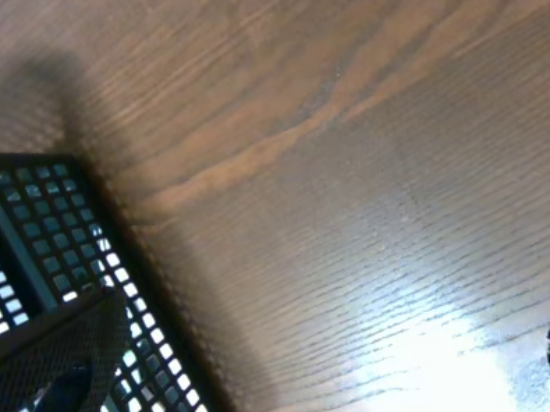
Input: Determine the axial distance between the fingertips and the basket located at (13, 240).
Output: 13.8 centimeters.
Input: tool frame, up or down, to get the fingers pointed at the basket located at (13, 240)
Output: Down.
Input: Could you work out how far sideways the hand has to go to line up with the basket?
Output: Left 18.3 centimeters.
